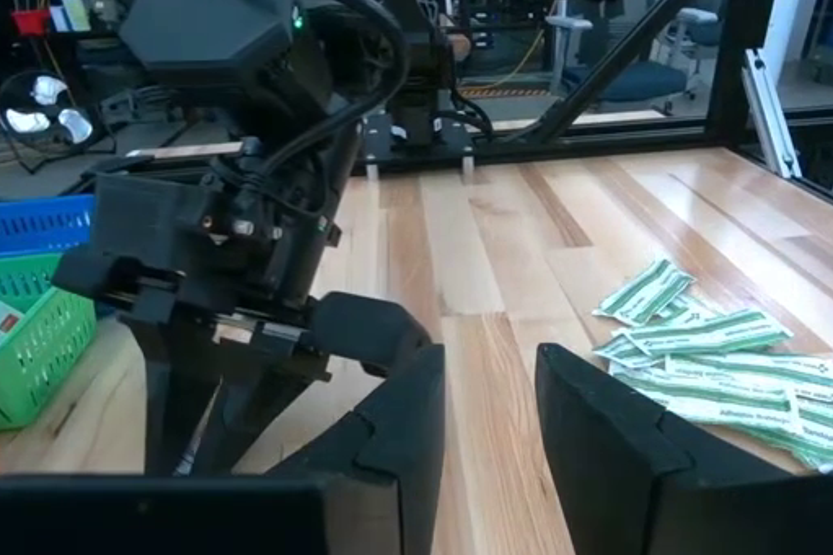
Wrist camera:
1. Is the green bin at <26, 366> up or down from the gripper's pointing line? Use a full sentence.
For pointing at the green bin at <26, 366>, the required vertical shift in the gripper's frame is down.
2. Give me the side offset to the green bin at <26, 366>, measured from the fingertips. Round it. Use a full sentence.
Taken left-right from the claw, the green bin at <26, 366> is located 0.23 m left.
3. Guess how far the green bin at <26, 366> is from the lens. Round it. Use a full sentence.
The green bin at <26, 366> has a depth from the camera of 0.27 m.
